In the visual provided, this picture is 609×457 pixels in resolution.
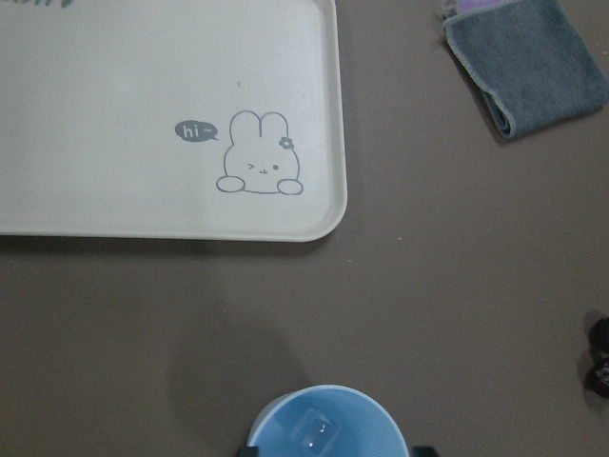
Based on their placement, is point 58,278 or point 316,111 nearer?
point 58,278

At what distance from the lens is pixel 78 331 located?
26.0 centimetres

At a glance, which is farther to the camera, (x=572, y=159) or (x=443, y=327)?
(x=572, y=159)

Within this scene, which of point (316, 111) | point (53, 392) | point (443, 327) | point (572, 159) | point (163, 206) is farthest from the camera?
point (572, 159)

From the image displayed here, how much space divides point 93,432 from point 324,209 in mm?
195

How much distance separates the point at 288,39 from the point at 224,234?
0.17 m

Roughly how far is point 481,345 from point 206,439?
0.635ft

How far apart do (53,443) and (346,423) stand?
162 millimetres

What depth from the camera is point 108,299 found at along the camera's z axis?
0.880 feet

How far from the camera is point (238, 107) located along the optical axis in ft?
1.04

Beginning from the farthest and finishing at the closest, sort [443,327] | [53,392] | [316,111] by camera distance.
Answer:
[316,111]
[443,327]
[53,392]

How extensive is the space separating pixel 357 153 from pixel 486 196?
10.8 cm

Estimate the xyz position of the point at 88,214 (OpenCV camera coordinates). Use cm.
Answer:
(-13.6, -1.0, 27.8)

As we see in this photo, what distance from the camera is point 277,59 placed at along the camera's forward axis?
33.5 centimetres

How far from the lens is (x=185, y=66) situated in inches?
12.53

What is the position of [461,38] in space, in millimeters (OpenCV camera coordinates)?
(130, -161, 370)

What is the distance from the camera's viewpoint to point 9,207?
0.883 feet

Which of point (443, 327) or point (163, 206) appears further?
point (443, 327)

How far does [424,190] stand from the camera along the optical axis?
13.16 inches

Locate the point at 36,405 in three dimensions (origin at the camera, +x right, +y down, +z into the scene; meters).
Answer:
(-0.150, 0.097, 0.246)

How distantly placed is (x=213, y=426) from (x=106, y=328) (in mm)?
86

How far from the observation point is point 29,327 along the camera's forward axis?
255 mm

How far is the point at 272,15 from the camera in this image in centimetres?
34.4
